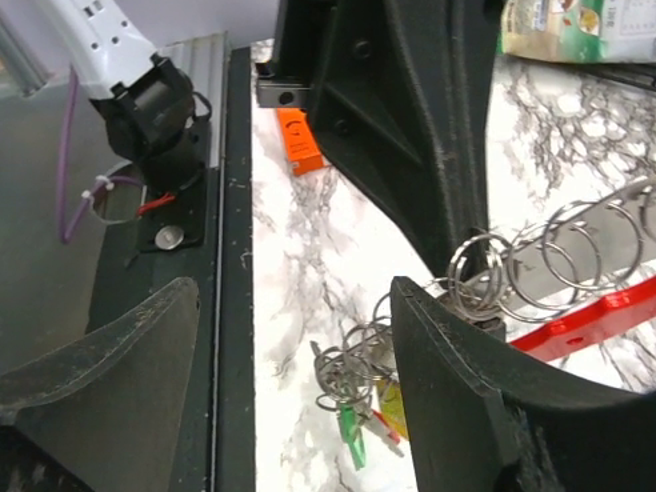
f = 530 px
Pixel <524, 126> and pixel <214, 4>: distance, in cm? A rough figure will do. Answer in JSON.
Answer: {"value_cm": 46}
What's the depth of pixel <212, 442> in this frame, in cm? A rough figure will do. Answer in JSON.
Answer: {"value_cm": 41}
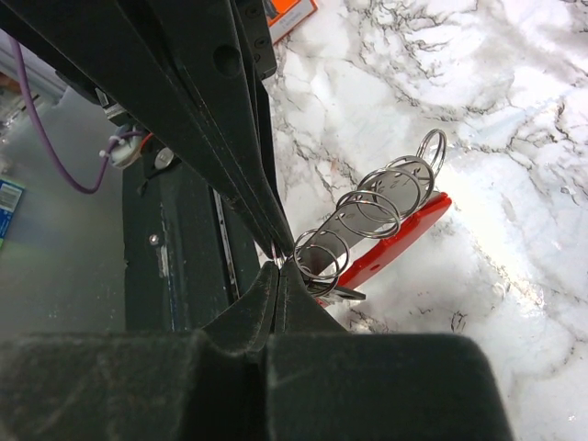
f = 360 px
Pixel <192, 287> and pixel <493, 304>: distance, in cm? A rough figure will do. Answer in JSON.
Answer: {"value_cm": 25}
What's the depth of pixel <493, 304> in this frame, in cm? A rough figure will do. Answer in JSON.
Answer: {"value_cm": 21}
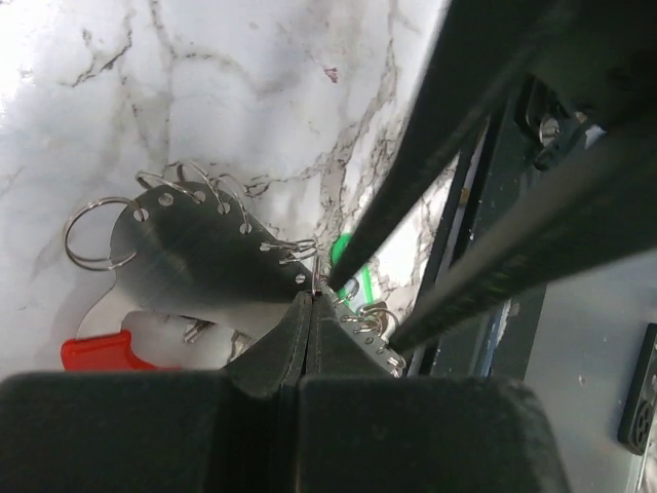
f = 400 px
Pixel <538, 222> and pixel <274, 77>: distance, in cm? A rough figure will do. Answer in JSON.
Answer: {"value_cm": 14}
What's the depth of pixel <511, 232> in this frame, in cm? A rough figure will do. Answer in JSON.
Answer: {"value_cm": 8}
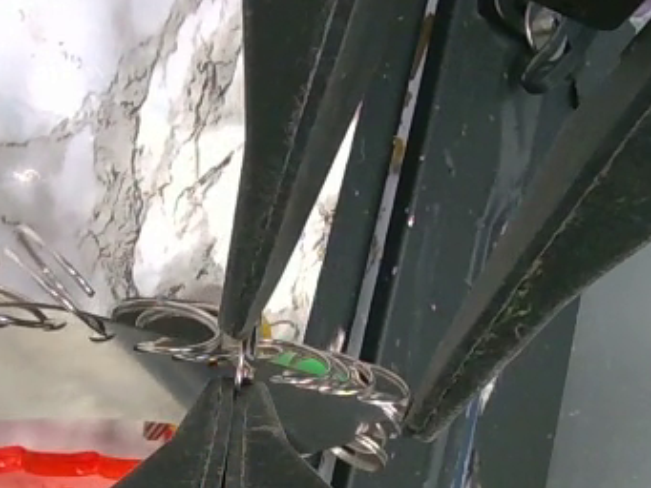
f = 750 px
Pixel <168, 119> and pixel <199, 288>: distance, in cm? A rough figure will do. Answer in JSON.
Answer: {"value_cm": 5}
What's the depth of pixel <168, 119> in this frame, in cm? A rough figure will do. Answer in JSON.
Answer: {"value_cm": 23}
